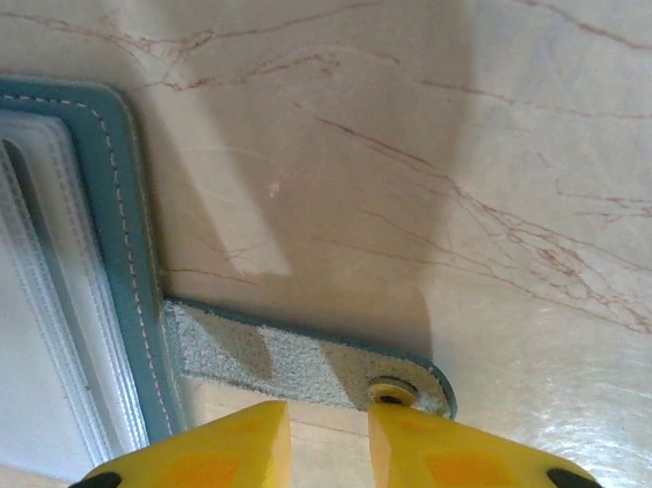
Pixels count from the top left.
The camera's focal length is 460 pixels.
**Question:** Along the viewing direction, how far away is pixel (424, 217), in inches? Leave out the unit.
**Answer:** 2.8

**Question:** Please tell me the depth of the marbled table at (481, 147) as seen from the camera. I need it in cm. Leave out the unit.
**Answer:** 6.3

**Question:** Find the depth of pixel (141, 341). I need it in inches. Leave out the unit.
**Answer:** 3.6

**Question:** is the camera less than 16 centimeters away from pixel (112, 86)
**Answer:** yes

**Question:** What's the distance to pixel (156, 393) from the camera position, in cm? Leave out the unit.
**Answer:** 9.9

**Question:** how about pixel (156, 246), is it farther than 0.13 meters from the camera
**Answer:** no

